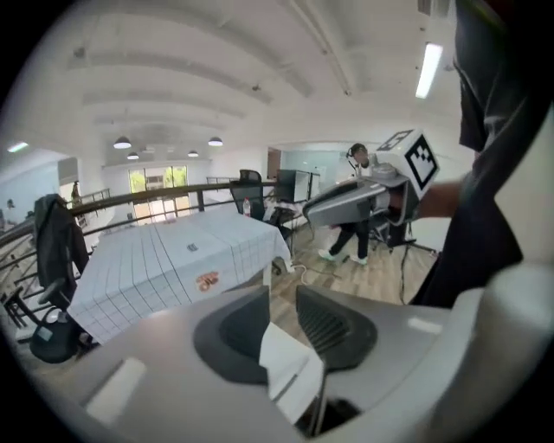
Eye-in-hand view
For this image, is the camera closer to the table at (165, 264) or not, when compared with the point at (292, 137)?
yes
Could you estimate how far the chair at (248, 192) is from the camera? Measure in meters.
approx. 1.51 metres
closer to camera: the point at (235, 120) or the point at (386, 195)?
the point at (386, 195)
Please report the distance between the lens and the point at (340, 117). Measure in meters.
approx. 2.58 metres
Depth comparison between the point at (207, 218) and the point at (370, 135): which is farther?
the point at (370, 135)
